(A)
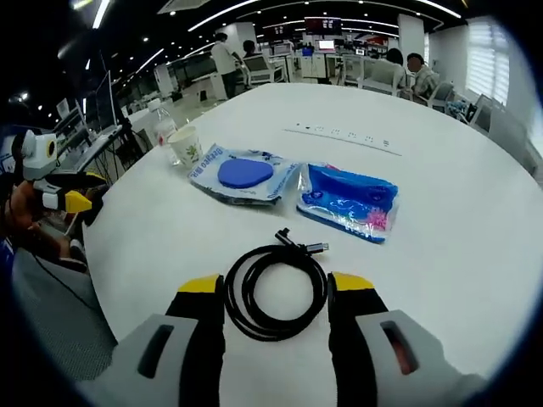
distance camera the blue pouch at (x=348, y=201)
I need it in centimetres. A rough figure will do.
23
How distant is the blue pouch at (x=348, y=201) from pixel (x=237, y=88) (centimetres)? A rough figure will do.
382
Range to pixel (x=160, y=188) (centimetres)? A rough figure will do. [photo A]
35
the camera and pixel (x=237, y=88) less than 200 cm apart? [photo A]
No
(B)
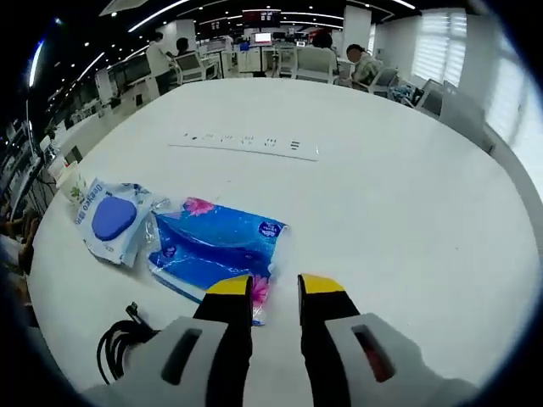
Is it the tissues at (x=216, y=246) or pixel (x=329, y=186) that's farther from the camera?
pixel (x=329, y=186)
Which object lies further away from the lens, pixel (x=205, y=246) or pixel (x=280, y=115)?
pixel (x=280, y=115)
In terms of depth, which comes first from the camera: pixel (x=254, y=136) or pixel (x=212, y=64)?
pixel (x=254, y=136)
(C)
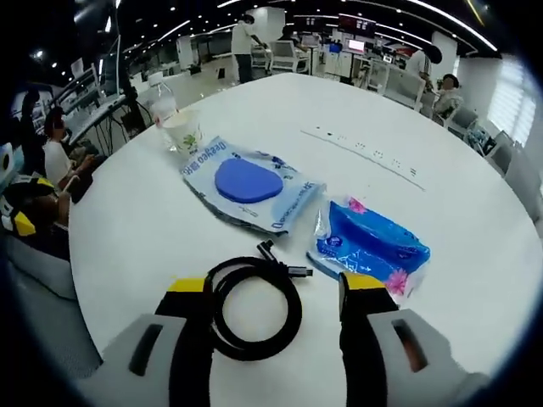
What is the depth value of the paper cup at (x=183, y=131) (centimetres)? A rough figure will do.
26
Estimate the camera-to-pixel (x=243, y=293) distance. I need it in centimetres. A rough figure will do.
16
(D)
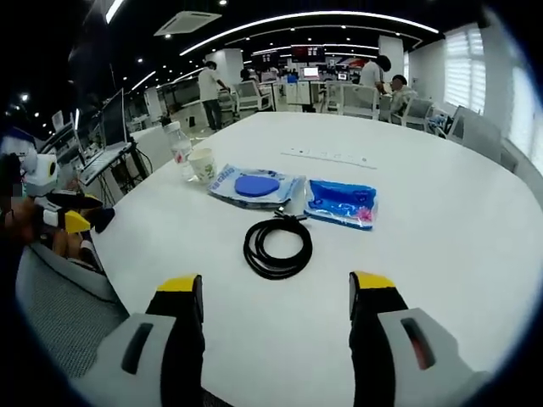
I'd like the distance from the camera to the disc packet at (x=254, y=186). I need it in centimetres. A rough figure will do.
40
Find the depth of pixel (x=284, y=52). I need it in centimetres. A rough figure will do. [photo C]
205
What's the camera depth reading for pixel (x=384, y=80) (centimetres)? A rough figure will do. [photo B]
150
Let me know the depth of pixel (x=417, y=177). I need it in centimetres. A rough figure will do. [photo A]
25
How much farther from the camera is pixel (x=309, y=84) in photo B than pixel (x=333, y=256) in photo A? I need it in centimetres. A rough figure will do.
42
